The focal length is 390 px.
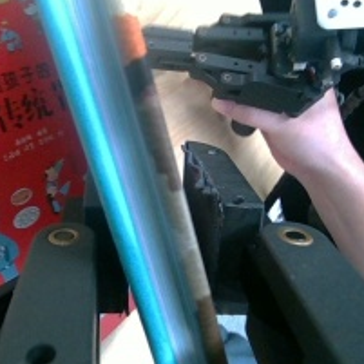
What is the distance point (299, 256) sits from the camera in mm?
73

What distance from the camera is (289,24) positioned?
28.7cm

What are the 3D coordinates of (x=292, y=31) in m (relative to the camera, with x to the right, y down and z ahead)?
(0.071, -0.099, 0.269)

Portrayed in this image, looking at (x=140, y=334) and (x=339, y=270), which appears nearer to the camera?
(x=339, y=270)

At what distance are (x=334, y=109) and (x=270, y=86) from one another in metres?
0.07

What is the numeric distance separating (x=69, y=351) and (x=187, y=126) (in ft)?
1.00

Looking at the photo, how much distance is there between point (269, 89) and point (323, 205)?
0.14m

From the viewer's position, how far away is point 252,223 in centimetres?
8.2

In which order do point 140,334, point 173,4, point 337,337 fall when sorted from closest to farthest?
point 337,337 → point 140,334 → point 173,4

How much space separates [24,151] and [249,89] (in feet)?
0.51

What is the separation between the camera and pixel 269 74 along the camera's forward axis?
0.27 metres

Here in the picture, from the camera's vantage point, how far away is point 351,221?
36.2 centimetres

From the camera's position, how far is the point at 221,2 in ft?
1.30

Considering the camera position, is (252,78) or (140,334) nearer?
(252,78)

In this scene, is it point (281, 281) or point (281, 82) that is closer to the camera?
point (281, 281)

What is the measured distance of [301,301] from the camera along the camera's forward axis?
62 millimetres

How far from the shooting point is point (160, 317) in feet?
0.23

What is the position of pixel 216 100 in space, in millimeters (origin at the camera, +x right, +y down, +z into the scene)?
(25, -62, 307)

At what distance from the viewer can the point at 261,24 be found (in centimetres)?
29.2

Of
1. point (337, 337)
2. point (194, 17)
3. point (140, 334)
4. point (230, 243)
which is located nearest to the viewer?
point (337, 337)

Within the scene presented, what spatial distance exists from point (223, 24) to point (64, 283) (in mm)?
273

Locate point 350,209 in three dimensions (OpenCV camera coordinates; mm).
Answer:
(138, 22, 356)

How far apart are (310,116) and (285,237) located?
0.823 ft
